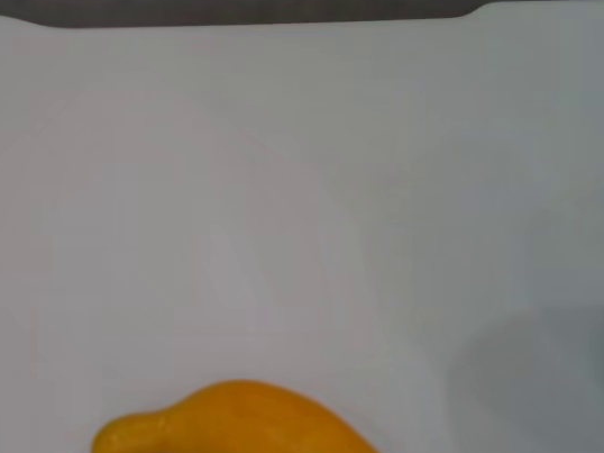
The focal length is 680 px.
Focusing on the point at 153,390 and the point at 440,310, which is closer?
the point at 153,390

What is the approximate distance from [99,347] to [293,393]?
0.09 metres

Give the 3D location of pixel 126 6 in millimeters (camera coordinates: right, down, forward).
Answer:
(-134, -169, 528)

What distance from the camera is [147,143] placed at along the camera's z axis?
16.27 inches

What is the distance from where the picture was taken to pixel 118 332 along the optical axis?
0.31m

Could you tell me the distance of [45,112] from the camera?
423 millimetres

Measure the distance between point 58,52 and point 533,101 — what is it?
33.9 cm

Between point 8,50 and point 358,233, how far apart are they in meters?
0.28

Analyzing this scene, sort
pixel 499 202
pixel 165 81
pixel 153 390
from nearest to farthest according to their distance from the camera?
pixel 153 390, pixel 499 202, pixel 165 81

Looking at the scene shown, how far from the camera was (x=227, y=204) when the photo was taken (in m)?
0.38

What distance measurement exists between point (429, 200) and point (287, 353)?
144 millimetres

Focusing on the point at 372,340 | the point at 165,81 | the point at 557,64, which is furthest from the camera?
the point at 557,64

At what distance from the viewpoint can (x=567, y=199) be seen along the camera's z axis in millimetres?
424

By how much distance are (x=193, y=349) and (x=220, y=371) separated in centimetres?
1.7

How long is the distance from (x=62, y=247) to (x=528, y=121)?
0.32 meters

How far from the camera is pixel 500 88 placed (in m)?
0.51

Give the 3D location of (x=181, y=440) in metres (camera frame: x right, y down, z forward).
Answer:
(-0.044, 0.079, 0.255)

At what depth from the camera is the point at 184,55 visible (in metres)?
0.49

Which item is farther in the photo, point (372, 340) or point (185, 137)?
point (185, 137)

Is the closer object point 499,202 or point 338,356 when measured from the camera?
point 338,356

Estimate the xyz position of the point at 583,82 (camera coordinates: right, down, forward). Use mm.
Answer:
(219, -112, 534)

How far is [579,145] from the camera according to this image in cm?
47.0

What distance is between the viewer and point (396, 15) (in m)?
0.60
